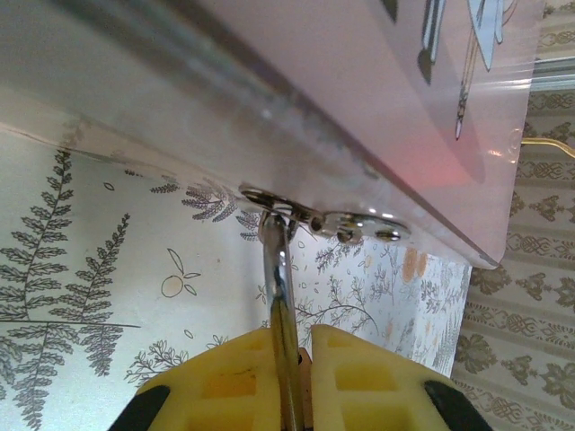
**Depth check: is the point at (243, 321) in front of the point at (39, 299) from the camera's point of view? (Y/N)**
N

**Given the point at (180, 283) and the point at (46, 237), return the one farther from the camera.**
point at (180, 283)

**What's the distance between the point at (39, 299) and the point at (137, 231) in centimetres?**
3.1

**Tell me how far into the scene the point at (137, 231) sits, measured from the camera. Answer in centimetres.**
10.8

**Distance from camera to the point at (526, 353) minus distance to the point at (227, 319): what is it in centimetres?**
42.8

